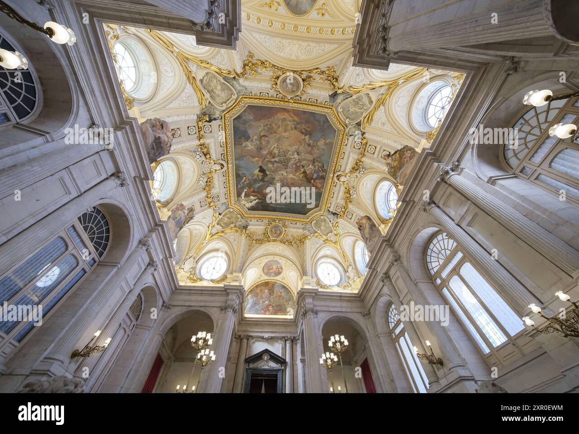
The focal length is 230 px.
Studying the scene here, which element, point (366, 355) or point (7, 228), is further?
point (366, 355)

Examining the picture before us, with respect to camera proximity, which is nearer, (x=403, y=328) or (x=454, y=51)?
(x=454, y=51)

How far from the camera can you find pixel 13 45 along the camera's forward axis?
5818 millimetres

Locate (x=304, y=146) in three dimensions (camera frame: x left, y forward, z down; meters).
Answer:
(-0.84, 13.39, -4.12)

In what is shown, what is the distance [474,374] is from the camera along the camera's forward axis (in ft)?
23.8

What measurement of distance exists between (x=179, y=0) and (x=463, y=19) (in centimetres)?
563

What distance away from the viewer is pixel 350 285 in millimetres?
16042

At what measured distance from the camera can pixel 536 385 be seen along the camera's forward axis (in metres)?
5.70

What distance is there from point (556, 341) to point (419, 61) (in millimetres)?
7711

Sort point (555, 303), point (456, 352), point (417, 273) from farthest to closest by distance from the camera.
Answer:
1. point (417, 273)
2. point (456, 352)
3. point (555, 303)

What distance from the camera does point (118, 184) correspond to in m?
8.50

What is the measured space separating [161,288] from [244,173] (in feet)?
26.5

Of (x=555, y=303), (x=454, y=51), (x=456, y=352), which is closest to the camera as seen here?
(x=555, y=303)

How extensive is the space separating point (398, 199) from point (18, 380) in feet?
45.1

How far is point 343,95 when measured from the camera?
11464 millimetres

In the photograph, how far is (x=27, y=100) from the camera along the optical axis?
630 cm

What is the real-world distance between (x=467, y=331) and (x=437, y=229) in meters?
3.90

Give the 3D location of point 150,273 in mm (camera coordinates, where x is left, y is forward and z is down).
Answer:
(6705, 11102, 2749)

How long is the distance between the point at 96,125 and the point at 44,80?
4.76ft

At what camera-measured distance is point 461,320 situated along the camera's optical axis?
27.8ft

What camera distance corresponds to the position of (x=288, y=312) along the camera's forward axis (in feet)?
58.7

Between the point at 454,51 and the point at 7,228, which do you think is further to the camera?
the point at 454,51

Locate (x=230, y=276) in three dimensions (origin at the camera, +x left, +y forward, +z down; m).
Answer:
(4.08, 15.89, 4.13)
